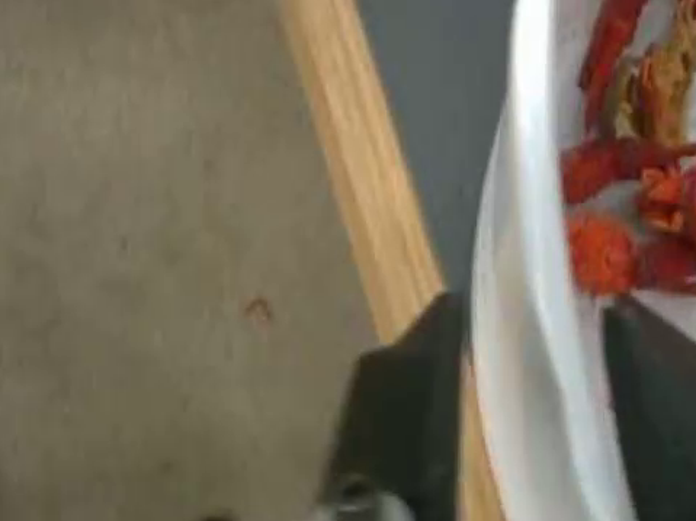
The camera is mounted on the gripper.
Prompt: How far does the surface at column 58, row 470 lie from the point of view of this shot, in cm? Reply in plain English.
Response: Seen from the camera, the surface at column 58, row 470 lies at a depth of 92.3 centimetres.

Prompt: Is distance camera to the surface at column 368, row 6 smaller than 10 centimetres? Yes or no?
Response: No.

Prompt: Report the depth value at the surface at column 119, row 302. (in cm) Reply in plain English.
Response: From the viewpoint of this photo, the surface at column 119, row 302 is 97.6 centimetres away.

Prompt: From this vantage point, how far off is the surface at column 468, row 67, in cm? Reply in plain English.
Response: The z-distance from the camera to the surface at column 468, row 67 is 20.8 centimetres.

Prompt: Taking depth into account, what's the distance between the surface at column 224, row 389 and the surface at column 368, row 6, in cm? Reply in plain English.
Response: The surface at column 224, row 389 and the surface at column 368, row 6 are 79.0 centimetres apart.

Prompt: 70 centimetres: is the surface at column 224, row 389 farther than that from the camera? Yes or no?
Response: Yes.

